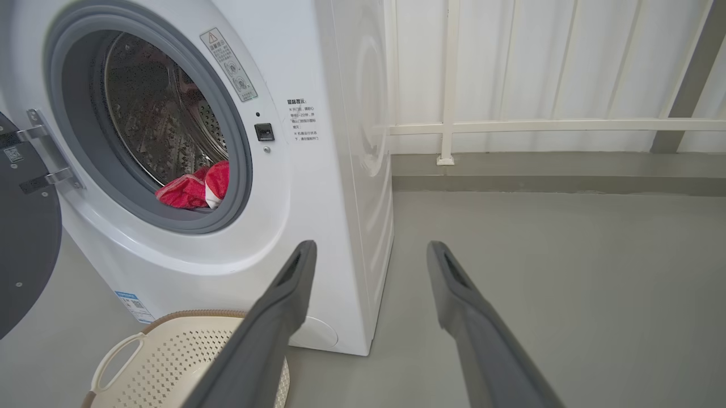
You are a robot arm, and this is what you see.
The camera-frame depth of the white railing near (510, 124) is 118.6 centimetres.
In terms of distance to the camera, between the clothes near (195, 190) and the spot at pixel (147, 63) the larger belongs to the spot at pixel (147, 63).
